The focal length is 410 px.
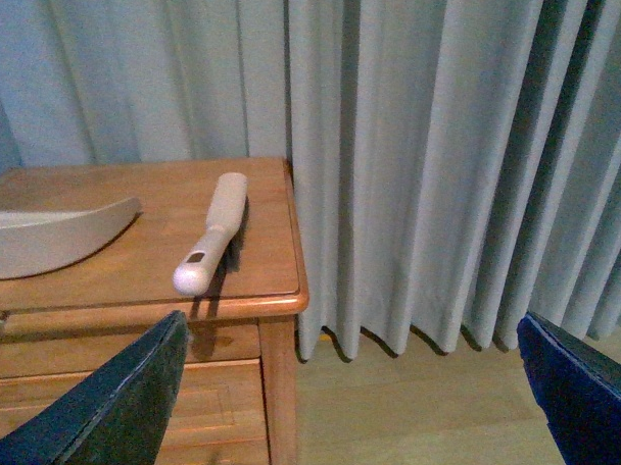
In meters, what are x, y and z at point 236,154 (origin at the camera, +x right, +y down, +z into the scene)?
(-0.138, -0.146, 0.763)

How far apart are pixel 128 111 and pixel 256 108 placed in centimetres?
22.2

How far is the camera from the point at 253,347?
45.1cm

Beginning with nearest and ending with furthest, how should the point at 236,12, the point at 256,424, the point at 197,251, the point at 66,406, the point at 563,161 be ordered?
the point at 66,406 < the point at 197,251 < the point at 256,424 < the point at 236,12 < the point at 563,161

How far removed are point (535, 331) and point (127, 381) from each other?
88 millimetres

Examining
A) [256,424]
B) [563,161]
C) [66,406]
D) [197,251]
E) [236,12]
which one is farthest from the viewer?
[563,161]

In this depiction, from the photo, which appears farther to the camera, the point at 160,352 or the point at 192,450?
the point at 192,450

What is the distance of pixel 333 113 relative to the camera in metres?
0.733

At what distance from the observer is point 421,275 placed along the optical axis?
3.184ft

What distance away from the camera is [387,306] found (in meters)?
0.999

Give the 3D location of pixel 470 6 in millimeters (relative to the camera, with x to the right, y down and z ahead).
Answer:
(259, -367, 652)

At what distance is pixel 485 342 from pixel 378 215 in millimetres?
488

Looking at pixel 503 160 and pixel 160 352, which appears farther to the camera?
pixel 503 160

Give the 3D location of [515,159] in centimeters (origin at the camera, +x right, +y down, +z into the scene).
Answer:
(41.5, -14.8, 81.4)

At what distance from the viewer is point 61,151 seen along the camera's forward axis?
71.2 cm

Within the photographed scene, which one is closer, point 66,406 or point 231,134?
point 66,406

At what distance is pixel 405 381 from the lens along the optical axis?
97.0 cm

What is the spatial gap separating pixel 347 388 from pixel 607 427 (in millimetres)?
944

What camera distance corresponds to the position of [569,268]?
3.173ft

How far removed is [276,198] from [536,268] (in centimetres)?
70.7

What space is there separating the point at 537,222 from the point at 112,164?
0.875 metres

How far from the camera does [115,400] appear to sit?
71mm

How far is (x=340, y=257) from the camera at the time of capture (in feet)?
2.935
